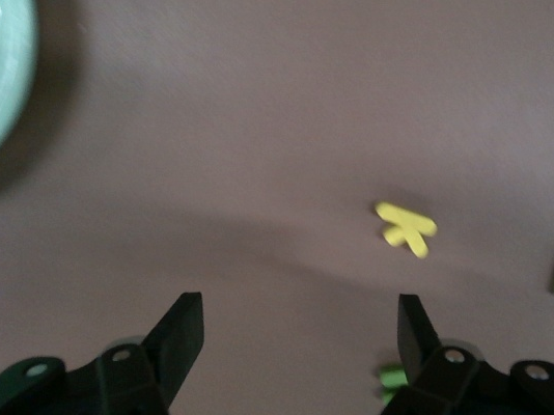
How far must the end effector travel sideways and vertically to aim directly at the green plate @ column 14, row 49? Answer: left: 134mm; up: 116mm
Forward distance along the gripper's axis, fingertips to the green plate @ column 14, row 49? Answer: 31mm
